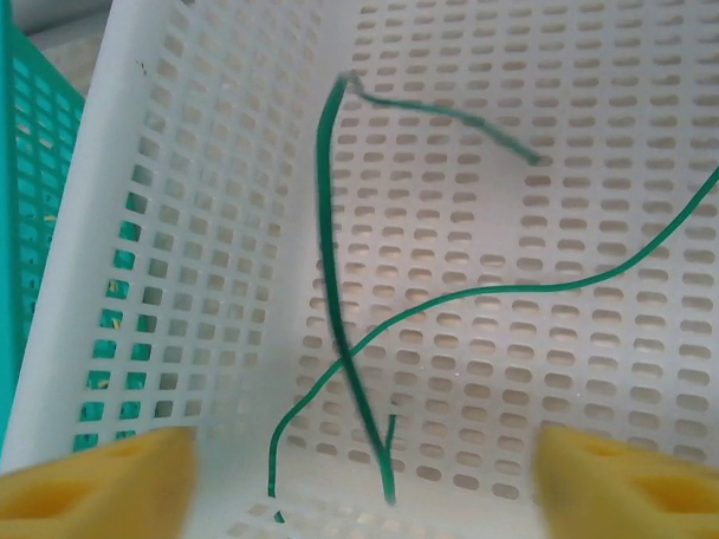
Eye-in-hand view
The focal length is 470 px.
> How far back from the lens is the surface at (x=18, y=380) (millimetres)?
Approx. 145 millimetres
> How far back from the lens is the surface at (x=56, y=284) (millimetres)?
Approx. 148 millimetres
> How far back from the lens is the white basket at (x=185, y=222) (millimetres)?
Approx. 182 millimetres
> How far back from the lens is the surface at (x=507, y=330) (millimetres)?
Approx. 199 millimetres
> How far back from the lens is the surface at (x=446, y=434) (millimetres)?
Approx. 198 millimetres
